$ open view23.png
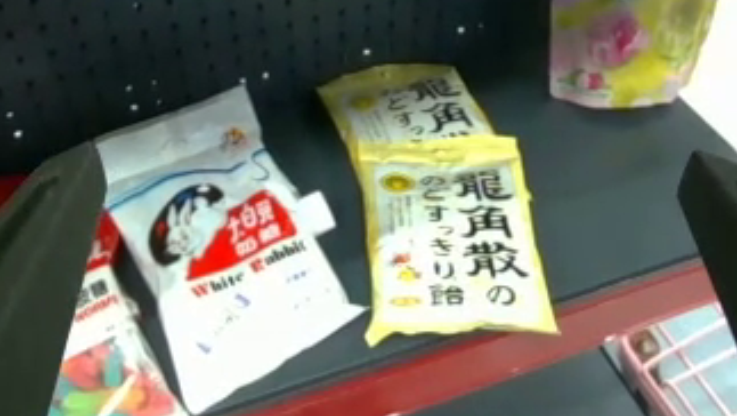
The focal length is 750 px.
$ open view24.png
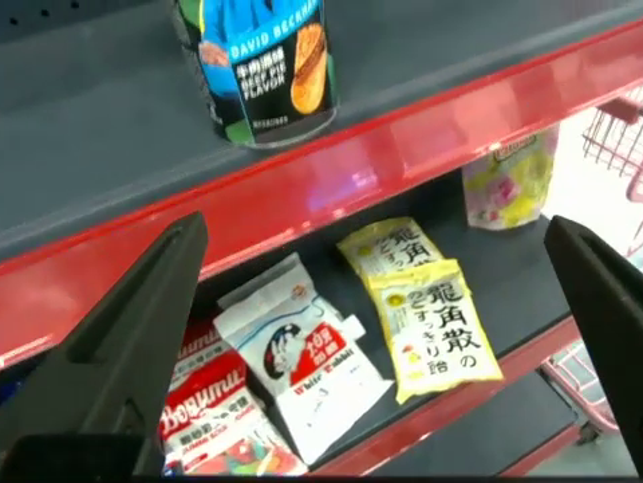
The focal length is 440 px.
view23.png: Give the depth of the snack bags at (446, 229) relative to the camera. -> 56.2 cm, roughly.
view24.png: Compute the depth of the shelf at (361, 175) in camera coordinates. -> That's 22.1 cm.
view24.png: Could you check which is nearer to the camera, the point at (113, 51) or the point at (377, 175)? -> I'd say the point at (377, 175).
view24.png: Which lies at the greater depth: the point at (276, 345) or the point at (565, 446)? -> The point at (565, 446).
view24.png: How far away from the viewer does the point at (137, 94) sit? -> About 26.9 cm from the camera.
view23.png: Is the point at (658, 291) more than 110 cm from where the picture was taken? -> no
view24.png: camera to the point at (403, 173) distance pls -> Approximately 22.8 cm.
